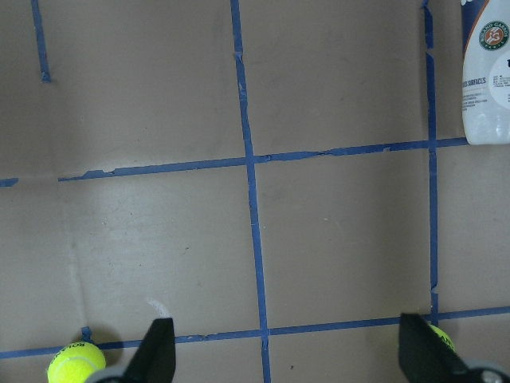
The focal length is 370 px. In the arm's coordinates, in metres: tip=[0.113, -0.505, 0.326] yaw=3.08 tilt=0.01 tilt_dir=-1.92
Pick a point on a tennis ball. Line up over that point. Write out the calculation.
Tennis ball: at (80, 358)
Going straight down, the gripper lands at: (266, 215)
Offset right in the image ≈ -0.237 m
Offset up in the image ≈ -0.172 m
Image right, in the arm's axes = (cos(yaw), sin(yaw)) = (cos(3.08), sin(3.08)) = (-0.998, 0.062)
Image up, in the arm's axes = (-sin(yaw), cos(yaw)) = (-0.062, -0.998)
Move = offset right * image right + offset up * image up = -0.237 * (-0.998, 0.062) + (-0.172) * (-0.062, -0.998) = (0.247, 0.157) m
Goal = tip + move = (0.113, -0.505) + (0.247, 0.157) = (0.360, -0.348) m
Length of the move = sqrt(0.247^2 + 0.157^2) = 0.293 m
Lined up already (within 0.02 m)? 0.293 >= 0.02, so no
